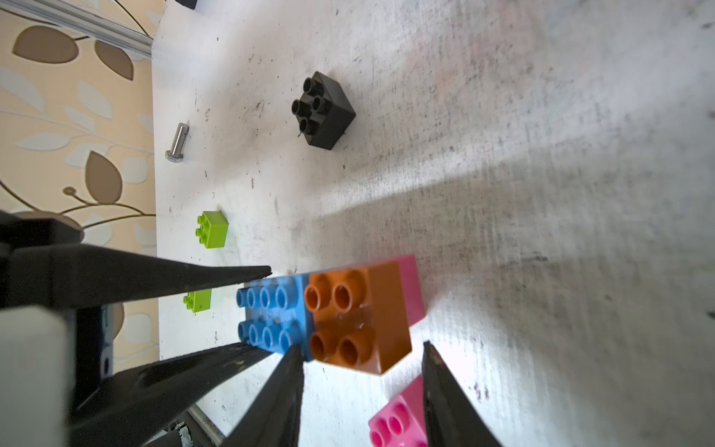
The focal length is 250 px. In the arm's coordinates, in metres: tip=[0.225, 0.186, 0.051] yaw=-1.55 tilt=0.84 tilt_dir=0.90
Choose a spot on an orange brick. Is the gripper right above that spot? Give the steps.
Orange brick: pixel (358, 317)
Going straight down, the gripper lands at: (365, 360)
Error right in the picture ≈ 0.000 m
Error up in the picture ≈ 0.016 m
Picture right, in the arm's axes = (cos(yaw), sin(yaw)) = (cos(-1.55), sin(-1.55)) = (0.021, -1.000)
Picture up, in the arm's axes = (-sin(yaw), cos(yaw)) = (1.000, 0.021)
Move = error right × picture right + error up × picture up = 0.000 × (0.021, -1.000) + 0.016 × (1.000, 0.021) = (0.016, 0.000) m
Goal = tip + move = (0.225, 0.186) + (0.016, 0.000) = (0.241, 0.186) m
Distance to move = √(0.016² + 0.000²) = 0.016 m
Lined up (within 0.02 m)? 0.016 < 0.02, so yes
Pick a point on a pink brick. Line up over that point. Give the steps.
Pink brick: pixel (412, 286)
Going straight down, the gripper lands at: (365, 360)
Error right in the picture ≈ -0.002 m
Error up in the picture ≈ 0.020 m
Picture right, in the arm's axes = (cos(yaw), sin(yaw)) = (cos(-1.55), sin(-1.55)) = (0.021, -1.000)
Picture up, in the arm's axes = (-sin(yaw), cos(yaw)) = (1.000, 0.021)
Move = error right × picture right + error up × picture up = -0.002 × (0.021, -1.000) + 0.020 × (1.000, 0.021) = (0.020, 0.002) m
Goal = tip + move = (0.225, 0.186) + (0.020, 0.002) = (0.245, 0.188) m
Distance to move = √(0.020² + 0.002²) = 0.02010 m
Already lined up (within 0.02 m)? 0.02010 ≥ 0.02, so no
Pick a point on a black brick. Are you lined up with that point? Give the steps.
Black brick: pixel (323, 110)
Going straight down, the gripper lands at: (365, 360)
Error right in the picture ≈ -0.057 m
Error up in the picture ≈ 0.115 m
Picture right, in the arm's axes = (cos(yaw), sin(yaw)) = (cos(-1.55), sin(-1.55)) = (0.021, -1.000)
Picture up, in the arm's axes = (-sin(yaw), cos(yaw)) = (1.000, 0.021)
Move = error right × picture right + error up × picture up = -0.057 × (0.021, -1.000) + 0.115 × (1.000, 0.021) = (0.114, 0.059) m
Goal = tip + move = (0.225, 0.186) + (0.114, 0.059) = (0.339, 0.245) m
Distance to move = √(0.114² + 0.059²) = 0.128 m
Lined up (within 0.02 m)? 0.128 ≥ 0.02, so no
